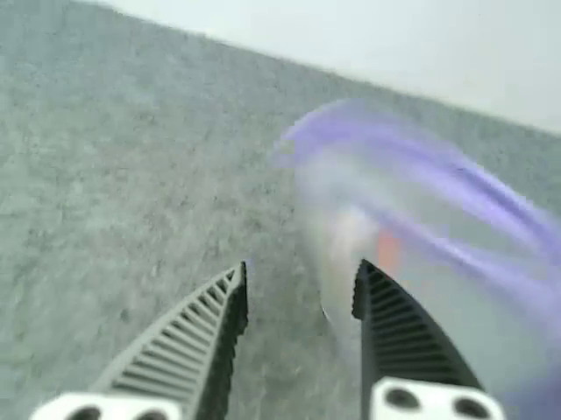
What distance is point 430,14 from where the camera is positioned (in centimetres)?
45.7

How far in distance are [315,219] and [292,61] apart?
0.751 feet

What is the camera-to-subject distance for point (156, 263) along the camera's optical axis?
31.1 centimetres

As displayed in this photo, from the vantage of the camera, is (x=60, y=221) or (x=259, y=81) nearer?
(x=60, y=221)

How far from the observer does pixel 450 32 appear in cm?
47.7

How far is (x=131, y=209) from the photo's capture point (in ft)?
1.076

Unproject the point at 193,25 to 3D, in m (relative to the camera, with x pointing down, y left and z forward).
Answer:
(-0.214, 0.099, 0.460)

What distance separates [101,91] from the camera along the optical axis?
381 mm

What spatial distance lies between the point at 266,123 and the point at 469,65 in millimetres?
289

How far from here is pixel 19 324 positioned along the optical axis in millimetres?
261

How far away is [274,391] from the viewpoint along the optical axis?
291 millimetres

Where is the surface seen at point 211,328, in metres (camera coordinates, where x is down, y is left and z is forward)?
(0.030, 0.017, 0.100)

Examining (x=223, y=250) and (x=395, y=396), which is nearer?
(x=395, y=396)

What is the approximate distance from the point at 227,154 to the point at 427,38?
0.957ft

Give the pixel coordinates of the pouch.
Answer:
(421, 262)

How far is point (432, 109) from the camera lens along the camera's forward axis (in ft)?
1.772

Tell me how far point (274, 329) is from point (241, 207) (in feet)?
0.369

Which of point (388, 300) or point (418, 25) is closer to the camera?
point (388, 300)
